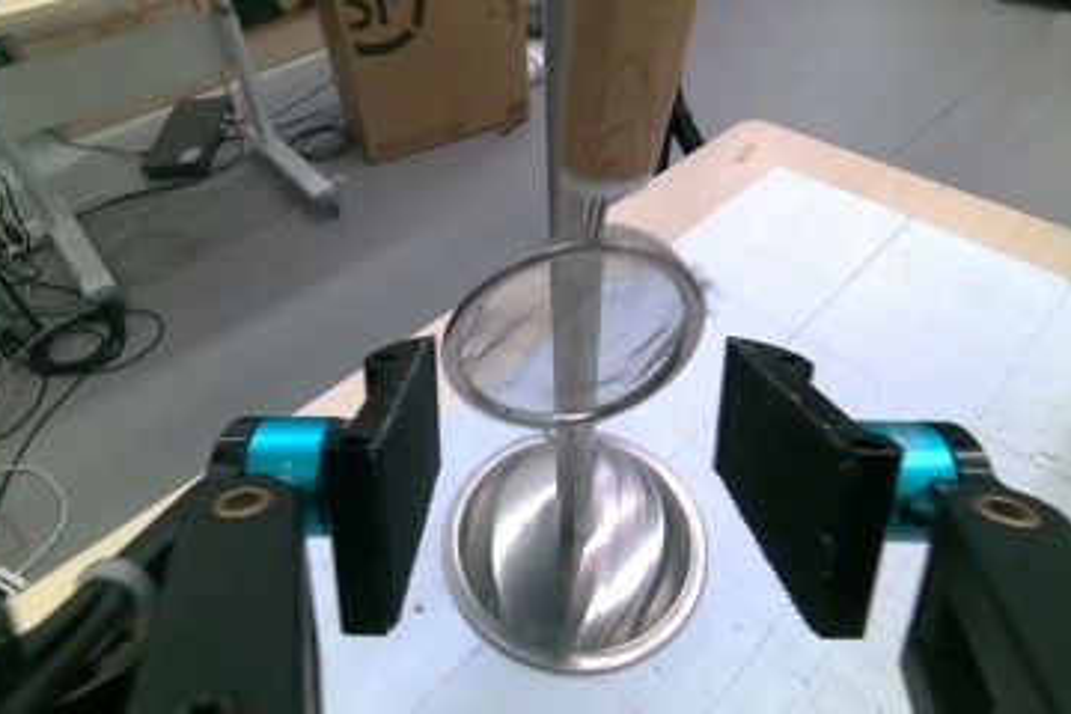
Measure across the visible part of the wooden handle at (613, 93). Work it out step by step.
Real size: about 2.9 cm
Opposite edges: (564, 92), (674, 95)
Size in the image = sqrt((674 - 564)^2 + (95 - 92)^2) = 110 px
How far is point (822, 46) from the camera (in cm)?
226.8
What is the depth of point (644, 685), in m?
0.314
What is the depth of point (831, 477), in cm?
7.5
